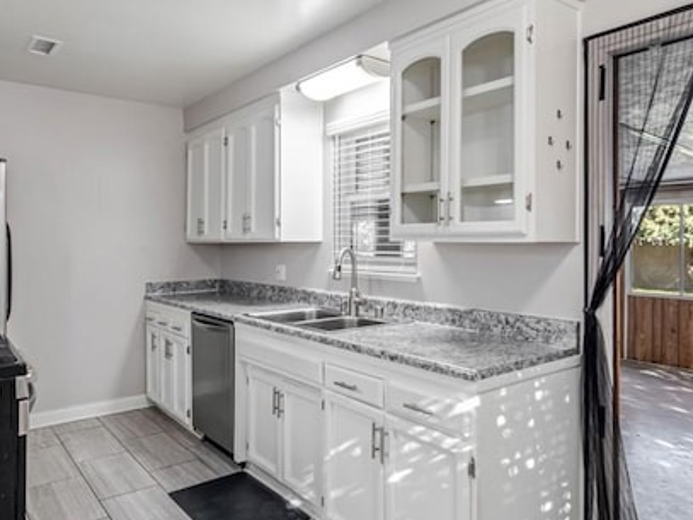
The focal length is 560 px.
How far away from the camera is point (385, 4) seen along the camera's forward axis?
9.04 feet

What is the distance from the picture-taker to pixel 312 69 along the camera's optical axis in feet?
10.9

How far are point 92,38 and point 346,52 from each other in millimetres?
1492

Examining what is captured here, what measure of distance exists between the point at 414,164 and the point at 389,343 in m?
0.87

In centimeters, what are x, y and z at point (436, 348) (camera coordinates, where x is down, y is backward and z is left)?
(36, -225, -37)

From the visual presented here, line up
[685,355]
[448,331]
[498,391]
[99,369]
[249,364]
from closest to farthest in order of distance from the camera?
[498,391], [448,331], [249,364], [99,369], [685,355]

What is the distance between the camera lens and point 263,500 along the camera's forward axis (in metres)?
2.96

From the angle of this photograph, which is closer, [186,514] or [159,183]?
[186,514]

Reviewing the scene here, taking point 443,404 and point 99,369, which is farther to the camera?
point 99,369

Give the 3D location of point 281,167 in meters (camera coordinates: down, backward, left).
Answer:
(-0.59, -3.69, 0.41)

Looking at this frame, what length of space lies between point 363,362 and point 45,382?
3.11 meters

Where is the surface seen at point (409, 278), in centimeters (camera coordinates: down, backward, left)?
(11, -308, -35)

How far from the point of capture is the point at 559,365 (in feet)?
7.06

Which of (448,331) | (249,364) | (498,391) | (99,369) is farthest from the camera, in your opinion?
(99,369)

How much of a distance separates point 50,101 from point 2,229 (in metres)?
1.59

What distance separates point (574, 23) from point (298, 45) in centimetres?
168

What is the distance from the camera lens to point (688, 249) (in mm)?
6821

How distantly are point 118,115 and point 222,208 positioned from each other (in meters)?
1.23

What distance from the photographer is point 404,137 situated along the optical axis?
265cm

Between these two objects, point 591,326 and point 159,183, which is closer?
point 591,326

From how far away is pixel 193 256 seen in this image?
5.01m

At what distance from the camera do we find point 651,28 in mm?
2048

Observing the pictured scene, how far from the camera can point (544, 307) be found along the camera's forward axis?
236cm
